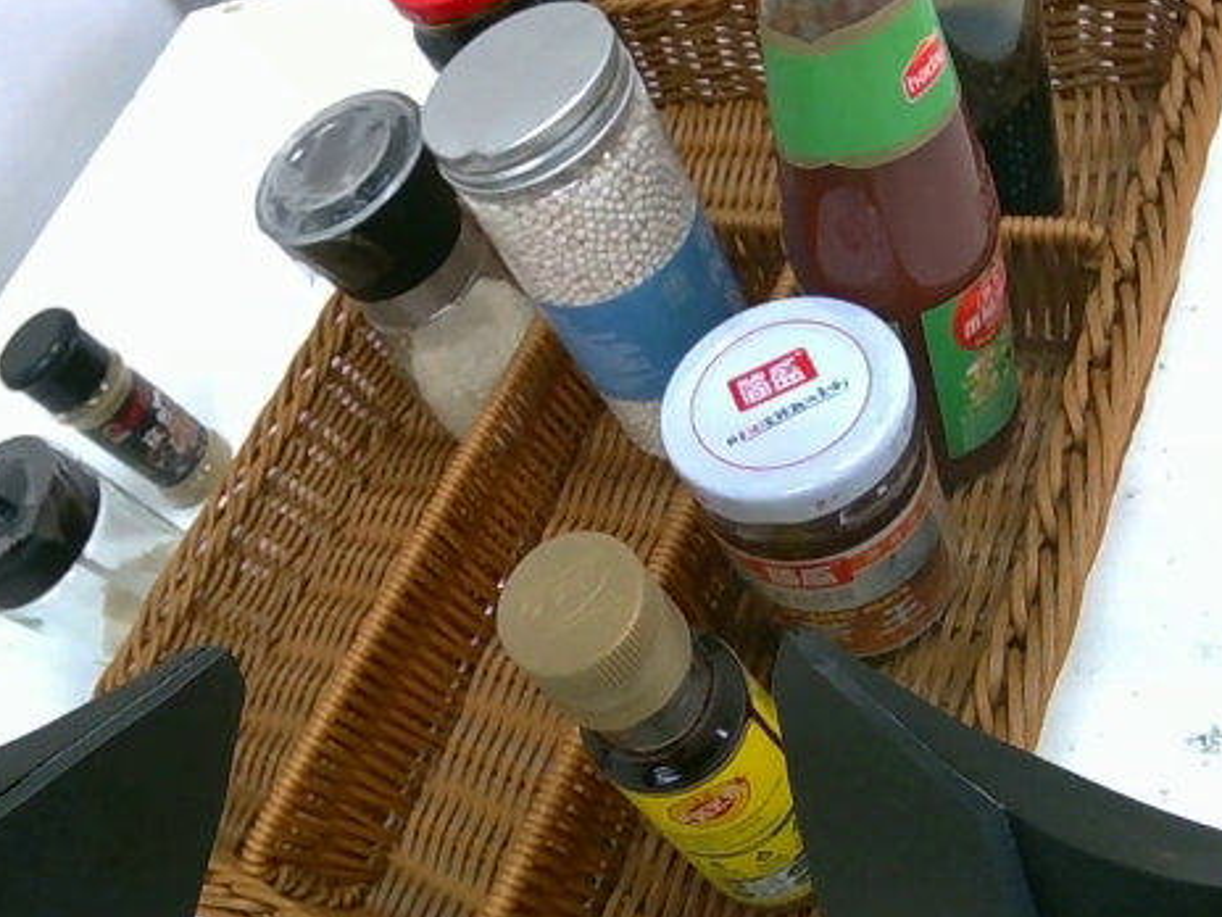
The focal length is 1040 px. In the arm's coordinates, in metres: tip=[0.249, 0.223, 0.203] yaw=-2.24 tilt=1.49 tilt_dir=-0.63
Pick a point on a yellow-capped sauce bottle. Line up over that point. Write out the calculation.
Yellow-capped sauce bottle: at (678, 723)
Where the gripper would land: (741, 868)
Gap right in the image ~ 0.006 m (measured parallel to the ground, though from here the point appears left of the landing spot)
Gap up in the image ~ 0.012 m
Image right, in the arm's axes = (cos(yaw), sin(yaw)) = (cos(-2.24), sin(-2.24)) = (-0.620, -0.784)
Image up, in the arm's axes = (-sin(yaw), cos(yaw)) = (0.784, -0.620)
Move = gap right * image right + gap up * image up = 0.006 * (-0.620, -0.784) + 0.012 * (0.784, -0.620) = (0.006, -0.012) m
Goal = tip + move = (0.249, 0.223) + (0.006, -0.012) = (0.255, 0.211) m
Length of the move = sqrt(0.006**2 + (-0.012)**2) = 0.013 m
Lined up already (within 0.02 m)? 0.013 < 0.02, so yes
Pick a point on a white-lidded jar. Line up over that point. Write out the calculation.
White-lidded jar: at (794, 438)
Where the gripper would land: (741, 868)
Gap right in the image ~ 0.034 m
Gap up in the image ~ 0.086 m
Image right, in the arm's axes = (cos(yaw), sin(yaw)) = (cos(-2.24), sin(-2.24)) = (-0.620, -0.784)
Image up, in the arm's axes = (-sin(yaw), cos(yaw)) = (0.784, -0.620)
Move = gap right * image right + gap up * image up = 0.034 * (-0.620, -0.784) + 0.086 * (0.784, -0.620) = (0.046, -0.080) m
Goal = tip + move = (0.249, 0.223) + (0.046, -0.080) = (0.295, 0.143) m
Length of the move = sqrt(0.046**2 + (-0.080)**2) = 0.092 m
Lined up already (within 0.02 m)? 0.092 >= 0.02, so no
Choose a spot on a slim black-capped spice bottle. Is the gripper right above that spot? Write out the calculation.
Slim black-capped spice bottle: at (56, 362)
Where the gripper would land: (741, 868)
Gap right in the image ~ -0.249 m
Gap up in the image ~ 0.230 m
Image right, in the arm's axes = (cos(yaw), sin(yaw)) = (cos(-2.24), sin(-2.24)) = (-0.620, -0.784)
Image up, in the arm's axes = (-sin(yaw), cos(yaw)) = (0.784, -0.620)
Move = gap right * image right + gap up * image up = -0.249 * (-0.620, -0.784) + 0.230 * (0.784, -0.620) = (0.335, 0.053) m
Goal = tip + move = (0.249, 0.223) + (0.335, 0.053) = (0.584, 0.276) m
Length of the move = sqrt(0.335**2 + 0.053**2) = 0.339 m
Lined up (within 0.02 m)? 0.339 >= 0.02, so no
